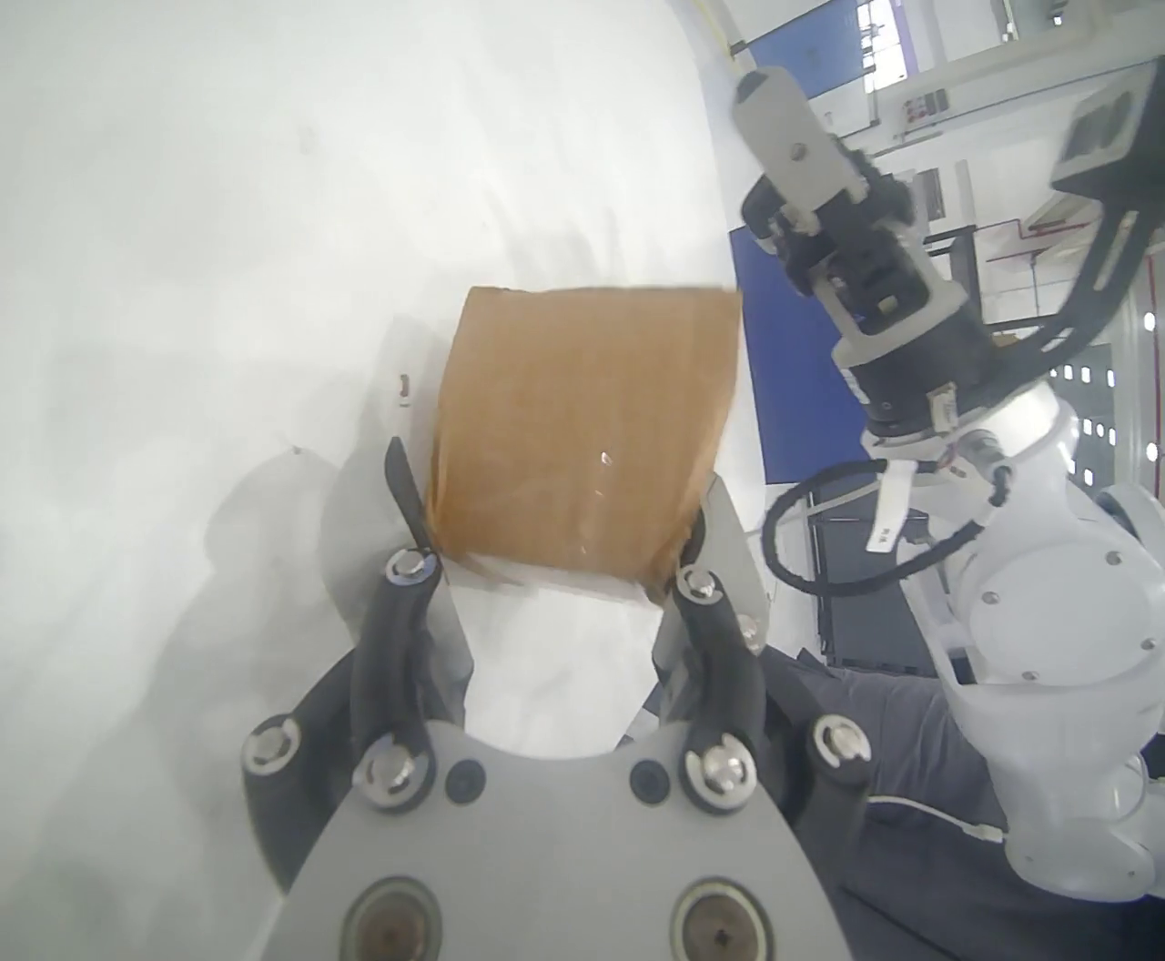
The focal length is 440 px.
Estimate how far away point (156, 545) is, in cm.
9.5
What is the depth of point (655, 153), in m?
0.367
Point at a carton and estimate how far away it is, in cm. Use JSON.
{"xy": [583, 427], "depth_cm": 10.9}
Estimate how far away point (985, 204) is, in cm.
501.3
